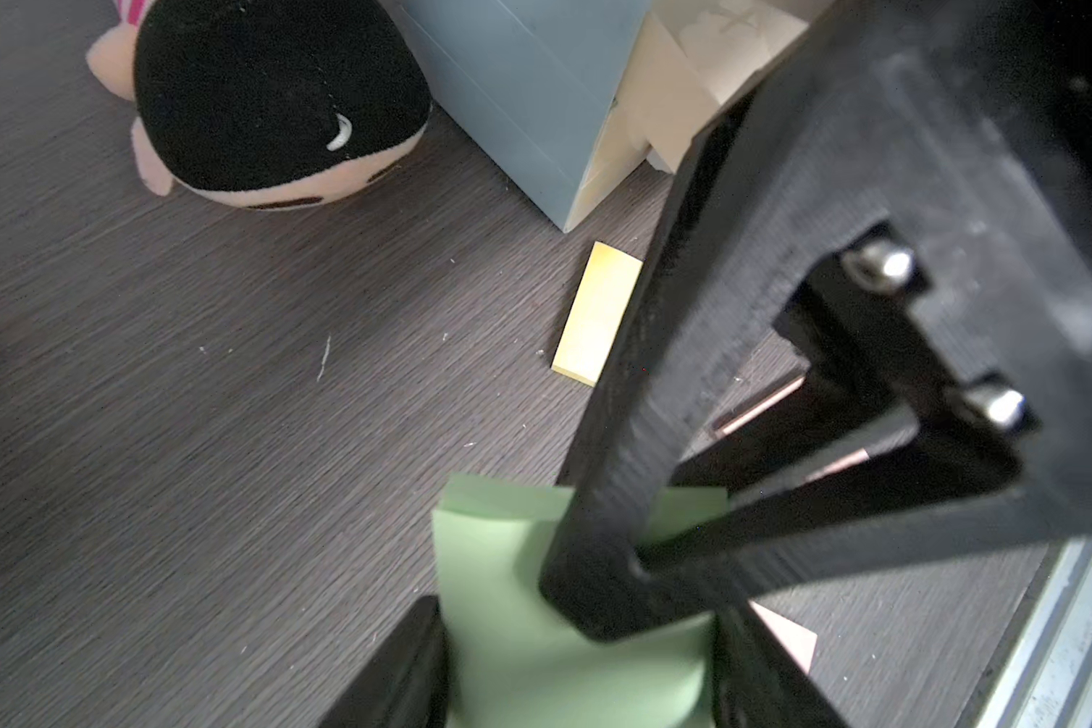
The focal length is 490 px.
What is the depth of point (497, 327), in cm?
27.6
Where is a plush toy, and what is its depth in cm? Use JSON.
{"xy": [261, 61], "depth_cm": 18.5}
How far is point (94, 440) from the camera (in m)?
0.223
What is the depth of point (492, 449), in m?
0.258
